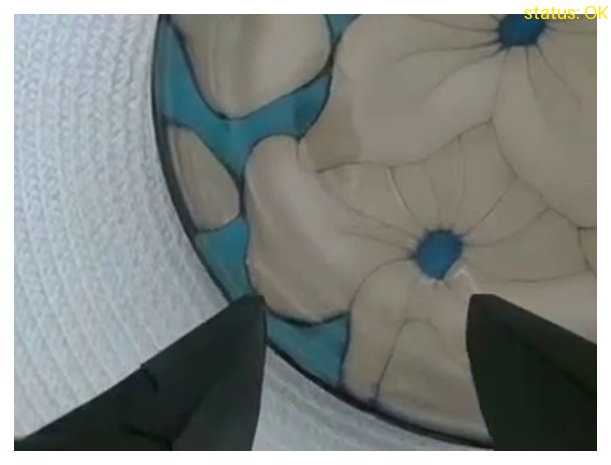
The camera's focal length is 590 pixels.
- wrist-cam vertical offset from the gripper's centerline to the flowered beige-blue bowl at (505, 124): 0.017 metres up
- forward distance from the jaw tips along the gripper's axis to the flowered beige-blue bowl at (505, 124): 0.094 metres
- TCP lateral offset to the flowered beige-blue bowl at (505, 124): 0.053 metres to the right
